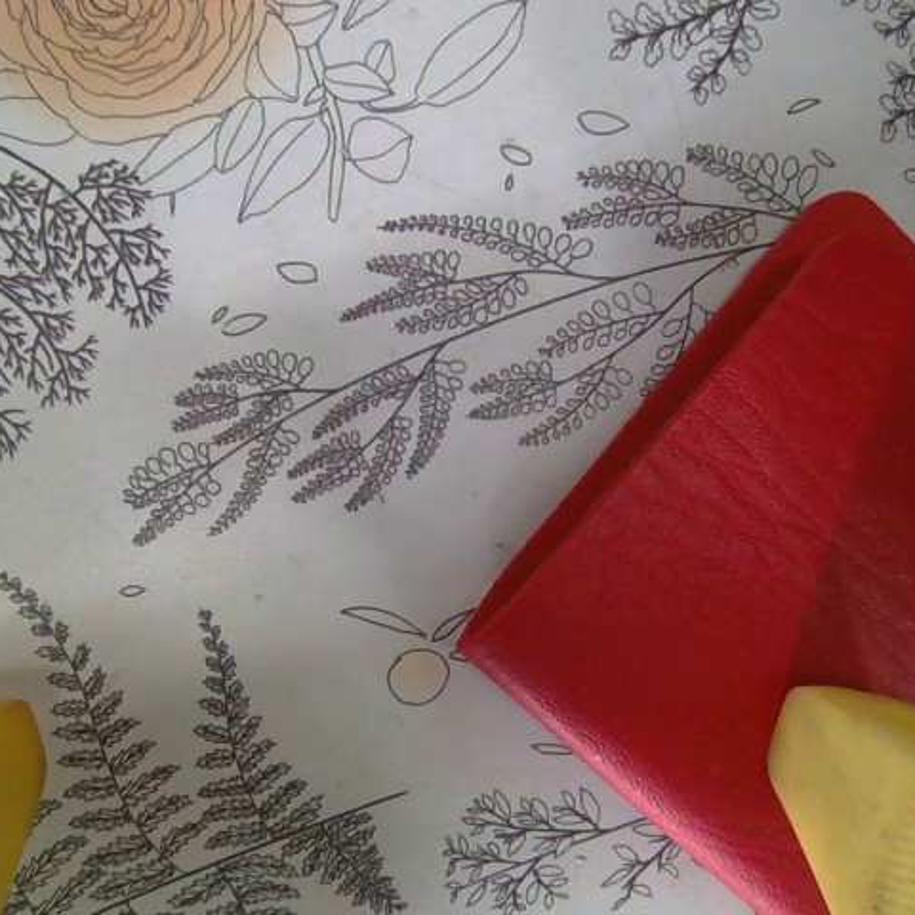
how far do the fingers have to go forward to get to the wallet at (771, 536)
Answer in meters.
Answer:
roughly 0.008 m
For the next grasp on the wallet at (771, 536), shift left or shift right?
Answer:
right
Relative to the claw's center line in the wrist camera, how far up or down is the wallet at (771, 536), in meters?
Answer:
up 0.024 m
